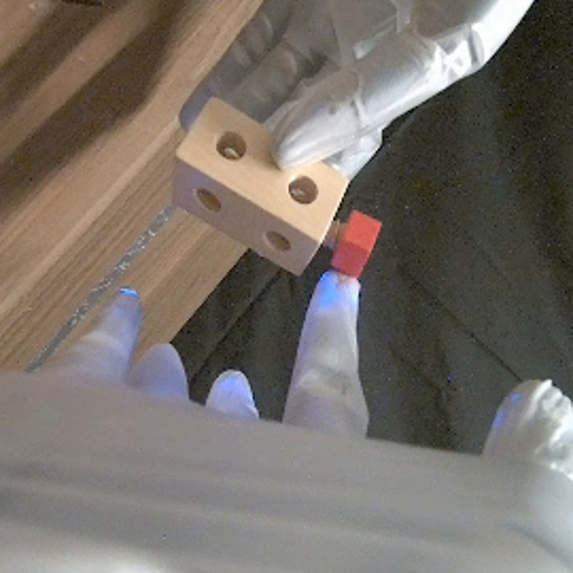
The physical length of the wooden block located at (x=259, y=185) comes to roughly 62 mm.
